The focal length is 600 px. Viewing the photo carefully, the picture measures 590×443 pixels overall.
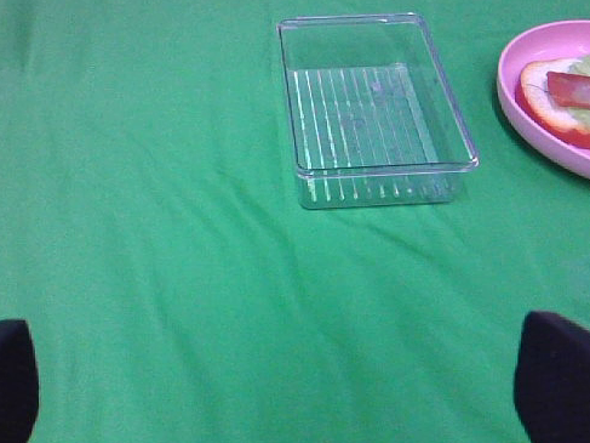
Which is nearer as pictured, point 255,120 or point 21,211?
point 21,211

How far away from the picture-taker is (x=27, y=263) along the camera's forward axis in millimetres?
425

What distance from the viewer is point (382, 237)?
451mm

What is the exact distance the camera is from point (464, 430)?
36.7cm

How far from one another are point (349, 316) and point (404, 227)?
0.089 meters

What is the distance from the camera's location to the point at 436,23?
0.625 metres

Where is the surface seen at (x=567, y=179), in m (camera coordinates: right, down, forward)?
(0.221, -0.035, 0.495)

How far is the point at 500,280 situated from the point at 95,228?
298 mm

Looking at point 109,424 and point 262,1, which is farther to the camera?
point 262,1

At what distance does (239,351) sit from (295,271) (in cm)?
7.2

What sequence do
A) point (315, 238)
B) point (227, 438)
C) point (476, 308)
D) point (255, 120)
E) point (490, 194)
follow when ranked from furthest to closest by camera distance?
point (255, 120) > point (490, 194) > point (315, 238) > point (476, 308) > point (227, 438)

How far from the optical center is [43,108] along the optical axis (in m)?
0.525

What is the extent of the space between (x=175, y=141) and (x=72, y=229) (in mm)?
116

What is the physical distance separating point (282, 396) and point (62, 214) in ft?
0.720

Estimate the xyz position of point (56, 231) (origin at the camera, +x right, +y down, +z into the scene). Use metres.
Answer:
(-0.178, 0.007, 0.443)

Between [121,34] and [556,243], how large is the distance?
445 mm

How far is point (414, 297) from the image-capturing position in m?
0.420

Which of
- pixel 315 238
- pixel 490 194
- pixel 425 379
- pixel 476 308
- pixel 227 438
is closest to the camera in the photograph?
pixel 227 438

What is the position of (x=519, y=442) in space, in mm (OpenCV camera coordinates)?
(132, 130, 365)

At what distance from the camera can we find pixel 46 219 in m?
0.450

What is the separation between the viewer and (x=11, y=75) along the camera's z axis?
550mm

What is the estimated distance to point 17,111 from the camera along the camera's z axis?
52.2cm

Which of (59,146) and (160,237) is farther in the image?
(59,146)
